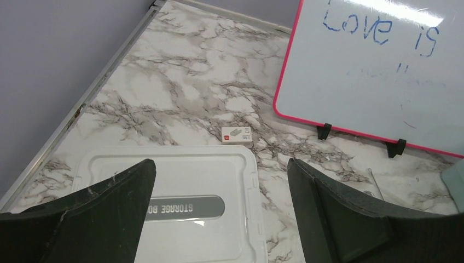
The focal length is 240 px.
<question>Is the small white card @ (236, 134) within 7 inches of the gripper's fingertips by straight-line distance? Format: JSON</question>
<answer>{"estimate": false}</answer>
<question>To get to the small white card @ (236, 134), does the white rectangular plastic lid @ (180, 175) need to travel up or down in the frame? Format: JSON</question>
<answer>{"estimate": "up"}</answer>
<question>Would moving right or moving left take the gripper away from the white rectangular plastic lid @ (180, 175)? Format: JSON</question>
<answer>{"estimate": "right"}</answer>
